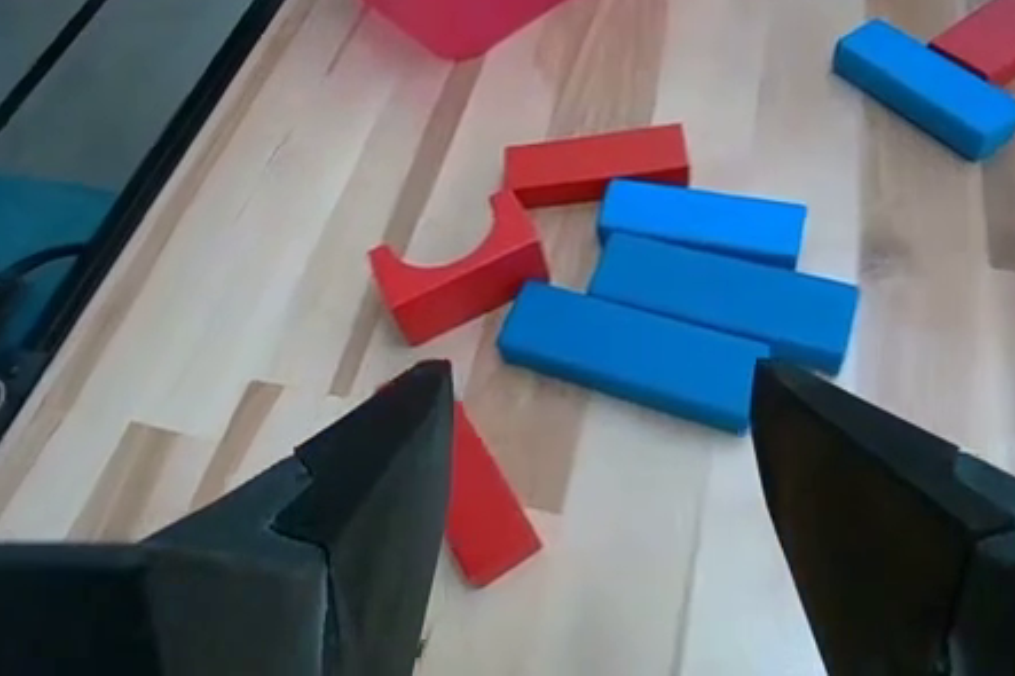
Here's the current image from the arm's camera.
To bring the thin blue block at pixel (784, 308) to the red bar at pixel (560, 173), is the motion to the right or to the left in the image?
Left
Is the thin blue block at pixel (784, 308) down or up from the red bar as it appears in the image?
Down
